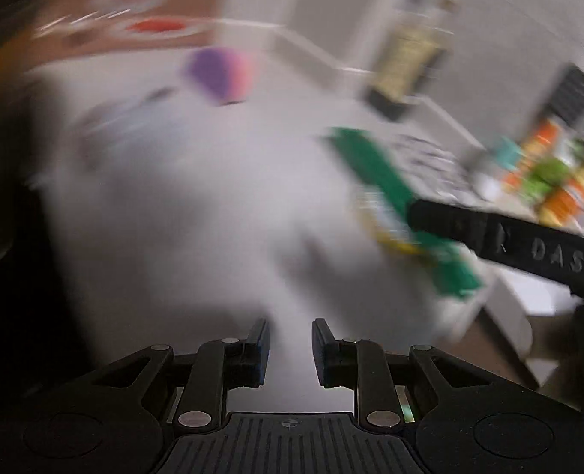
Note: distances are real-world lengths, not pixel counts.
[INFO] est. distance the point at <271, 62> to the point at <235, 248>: 445 millimeters
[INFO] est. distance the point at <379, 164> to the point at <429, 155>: 236 millimeters
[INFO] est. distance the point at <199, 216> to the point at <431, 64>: 469 millimeters
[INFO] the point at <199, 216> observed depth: 242 millimeters
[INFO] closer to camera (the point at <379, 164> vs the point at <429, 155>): the point at <379, 164>
